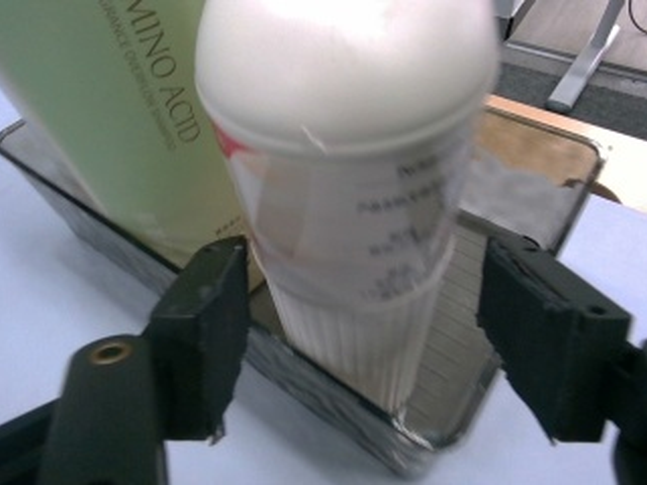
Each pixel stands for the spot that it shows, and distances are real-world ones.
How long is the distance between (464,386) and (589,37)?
65.94 inches

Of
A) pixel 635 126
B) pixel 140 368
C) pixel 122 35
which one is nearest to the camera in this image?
pixel 140 368

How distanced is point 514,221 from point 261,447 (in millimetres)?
180

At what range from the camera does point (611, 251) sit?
24.4 centimetres

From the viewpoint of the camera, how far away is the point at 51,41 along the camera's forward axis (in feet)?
0.394

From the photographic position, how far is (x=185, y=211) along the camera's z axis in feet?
0.582

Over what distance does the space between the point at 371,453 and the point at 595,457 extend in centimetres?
9.6

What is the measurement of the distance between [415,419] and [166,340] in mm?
162

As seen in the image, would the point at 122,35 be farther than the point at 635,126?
No

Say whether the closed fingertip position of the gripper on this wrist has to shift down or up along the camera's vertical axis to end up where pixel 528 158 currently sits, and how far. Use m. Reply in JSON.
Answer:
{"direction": "up", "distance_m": 0.048}

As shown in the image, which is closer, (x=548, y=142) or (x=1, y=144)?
(x=548, y=142)

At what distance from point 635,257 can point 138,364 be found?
267 millimetres

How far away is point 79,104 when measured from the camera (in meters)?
0.136

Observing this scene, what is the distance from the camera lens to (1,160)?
1.105 ft

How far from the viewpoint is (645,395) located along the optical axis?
2.43 inches

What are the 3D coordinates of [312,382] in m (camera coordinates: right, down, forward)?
(-0.004, 0.051, 0.158)

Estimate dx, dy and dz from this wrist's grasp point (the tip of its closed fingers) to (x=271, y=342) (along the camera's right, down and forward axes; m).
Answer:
(-0.028, 0.029, 0.042)

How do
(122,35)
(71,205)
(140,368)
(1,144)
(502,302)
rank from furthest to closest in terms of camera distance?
1. (1,144)
2. (71,205)
3. (122,35)
4. (502,302)
5. (140,368)

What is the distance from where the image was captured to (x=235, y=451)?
0.200 meters

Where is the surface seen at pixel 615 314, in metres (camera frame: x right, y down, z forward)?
(0.047, 0.011, 0.069)

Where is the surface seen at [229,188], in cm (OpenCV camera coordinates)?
(-3.9, -2.2, 18.3)

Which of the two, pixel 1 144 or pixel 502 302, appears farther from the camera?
pixel 1 144

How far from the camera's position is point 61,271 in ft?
0.884

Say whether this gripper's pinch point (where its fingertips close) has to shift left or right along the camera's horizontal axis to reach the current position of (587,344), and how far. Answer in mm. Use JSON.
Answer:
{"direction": "right", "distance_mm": 33}

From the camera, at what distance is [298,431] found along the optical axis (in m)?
0.203

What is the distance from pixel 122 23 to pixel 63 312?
0.191 metres

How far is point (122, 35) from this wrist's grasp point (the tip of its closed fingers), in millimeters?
92
